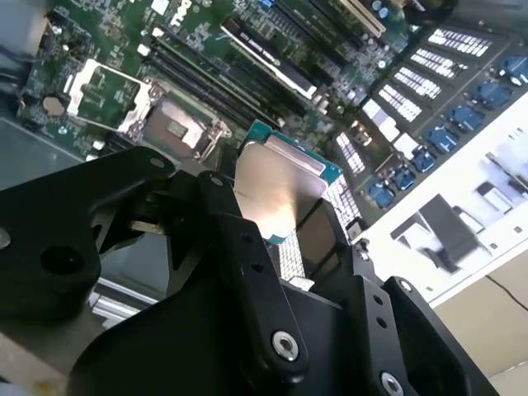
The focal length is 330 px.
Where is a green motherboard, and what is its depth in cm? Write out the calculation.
Pixel: (109, 51)
Edge pixels: (29, 78), (377, 78)
Size in the image = 377 − 29 = 348 px
Physical size ≈ 34.8 cm
Distance = focal length × physical size / size in the image = 330 × 34.8 / 348 = 33.0 cm
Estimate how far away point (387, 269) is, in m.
0.516
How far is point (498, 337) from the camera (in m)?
2.083
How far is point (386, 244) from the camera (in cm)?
48.6
